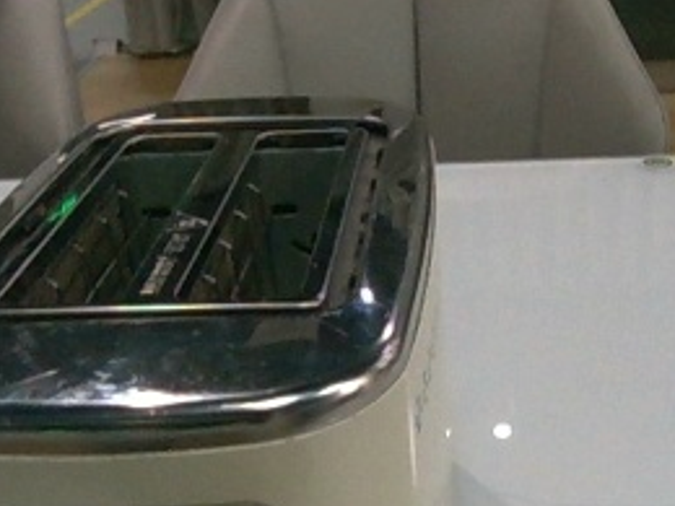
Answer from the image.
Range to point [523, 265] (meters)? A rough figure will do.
Approximately 0.71 m.

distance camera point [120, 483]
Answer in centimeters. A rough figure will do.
It's roughly 26 cm from the lens.

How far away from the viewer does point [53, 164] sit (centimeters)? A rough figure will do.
Somewhere near 41 cm.

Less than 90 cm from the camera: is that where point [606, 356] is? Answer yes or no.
yes

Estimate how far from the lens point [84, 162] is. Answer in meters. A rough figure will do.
Around 0.41 m.

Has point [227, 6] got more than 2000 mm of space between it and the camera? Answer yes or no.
no

